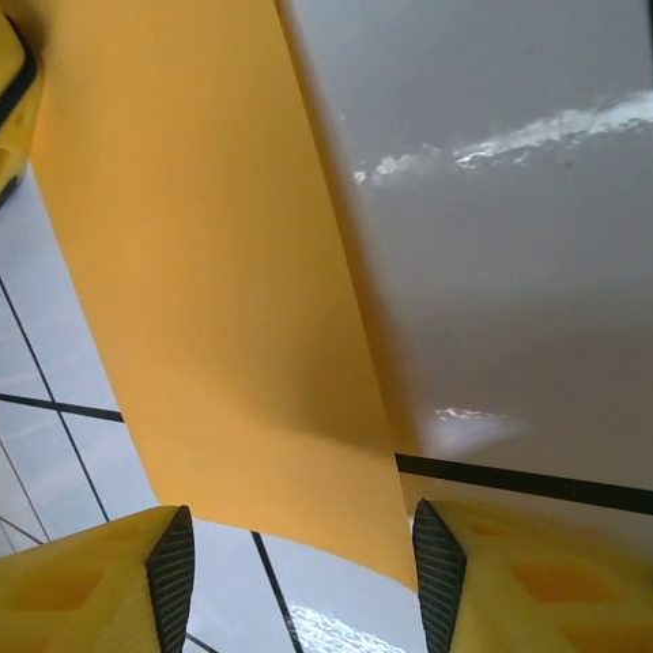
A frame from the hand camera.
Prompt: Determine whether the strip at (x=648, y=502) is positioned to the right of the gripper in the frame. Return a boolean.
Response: True

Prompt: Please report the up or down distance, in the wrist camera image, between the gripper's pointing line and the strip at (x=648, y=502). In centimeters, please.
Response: Up by 2.0 cm.

